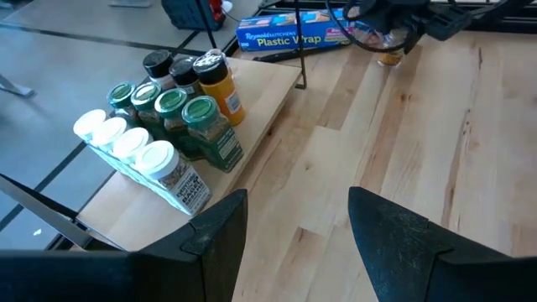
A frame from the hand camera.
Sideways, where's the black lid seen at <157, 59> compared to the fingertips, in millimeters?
It comes to 182 millimeters to the left.
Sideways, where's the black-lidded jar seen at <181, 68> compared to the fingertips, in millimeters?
It comes to 140 millimeters to the left.
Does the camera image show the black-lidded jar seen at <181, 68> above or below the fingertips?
The black-lidded jar seen at <181, 68> appears above the fingertips in the camera image.
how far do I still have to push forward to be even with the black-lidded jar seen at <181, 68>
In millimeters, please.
Roughly 314 millimeters ahead of the tips.
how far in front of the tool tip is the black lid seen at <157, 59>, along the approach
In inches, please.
The black lid seen at <157, 59> is 13.1 inches ahead.
